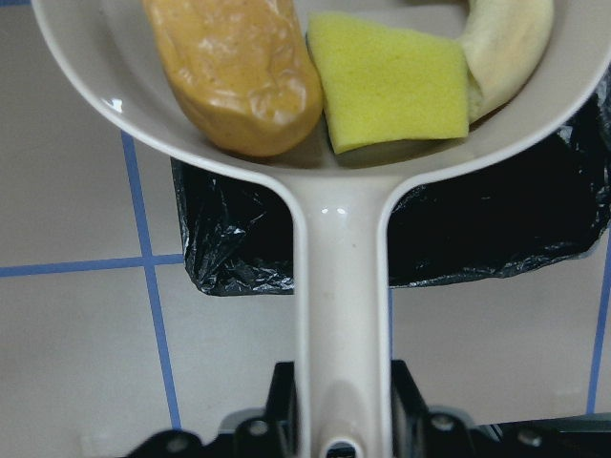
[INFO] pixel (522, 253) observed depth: 30.6 centimeters
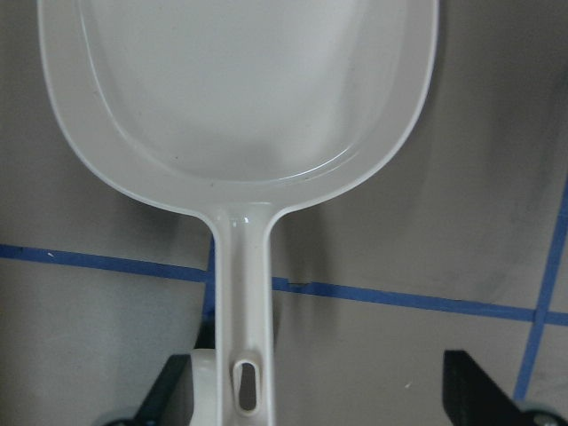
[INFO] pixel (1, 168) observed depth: 28.5 centimeters
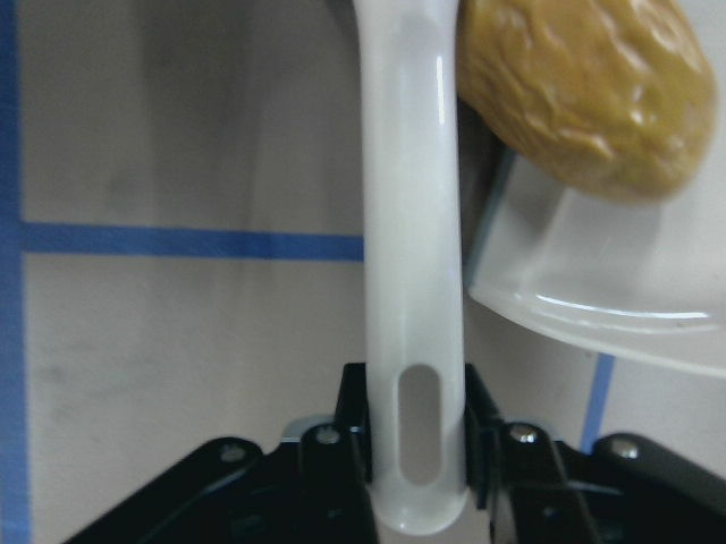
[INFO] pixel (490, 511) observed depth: 11.6 centimeters
